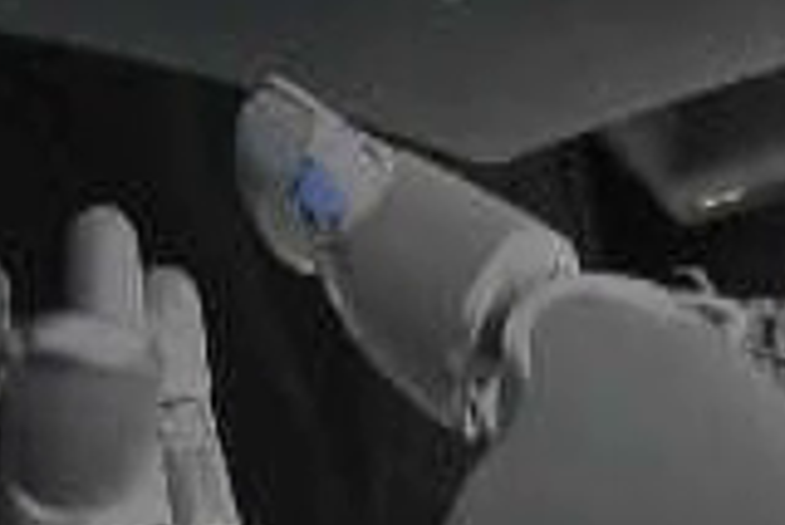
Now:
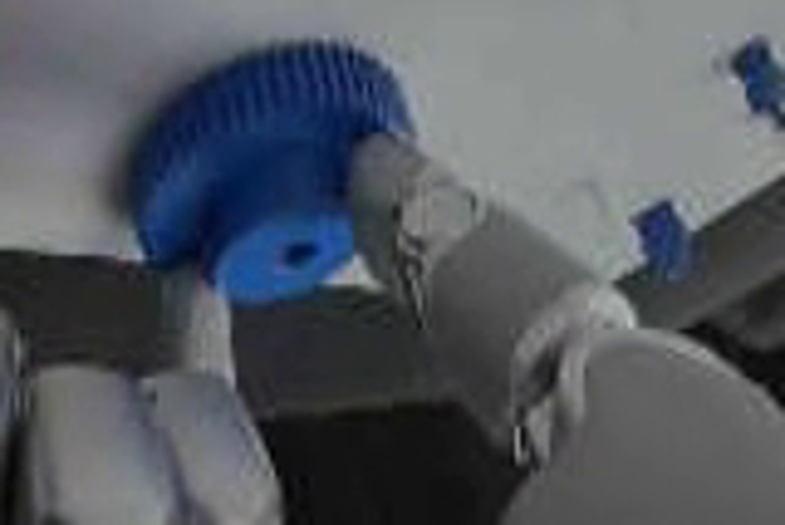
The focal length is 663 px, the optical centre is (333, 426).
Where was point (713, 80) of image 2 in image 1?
out of view
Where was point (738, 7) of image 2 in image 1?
out of view
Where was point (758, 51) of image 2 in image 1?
out of view
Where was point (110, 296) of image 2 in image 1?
out of view
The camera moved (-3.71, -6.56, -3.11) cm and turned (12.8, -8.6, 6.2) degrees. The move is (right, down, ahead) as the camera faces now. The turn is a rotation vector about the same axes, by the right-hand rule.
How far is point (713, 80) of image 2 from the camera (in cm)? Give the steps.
Same point in image 1: out of view, so can't triangulate
Estimated depth ≈ 17.2 cm
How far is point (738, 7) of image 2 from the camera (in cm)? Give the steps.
Same point in image 1: out of view, so can't triangulate
Estimated depth ≈ 14.0 cm
